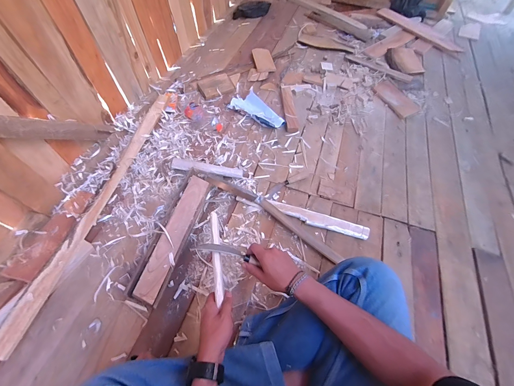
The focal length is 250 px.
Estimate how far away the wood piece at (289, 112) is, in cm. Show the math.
Edge pixels: (285, 85), (293, 132)
True size ≈ 21.7 cm
Size in the image = √((293 − 285)² + (132 − 85)²) = 48 px
Depth = focal length × true size ÷ size in the image = 250 × 21.7 ÷ 48 = 113.0 cm
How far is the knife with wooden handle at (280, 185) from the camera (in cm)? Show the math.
Edge pixels: (264, 196), (308, 170)
True size ≈ 18.8 cm
Size in the image = √((308 − 264)² + (196 − 170)²) = 51 px
Depth = focal length × true size ÷ size in the image = 250 × 18.8 ÷ 51 = 92.2 cm
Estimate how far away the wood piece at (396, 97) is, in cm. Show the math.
Edge pixels: (379, 82), (413, 114)
True size ≈ 23.3 cm
Size in the image = √((413 − 379)² + (114 − 82)²) = 47 px
Depth = focal length × true size ÷ size in the image = 250 × 23.3 ÷ 47 = 123.9 cm
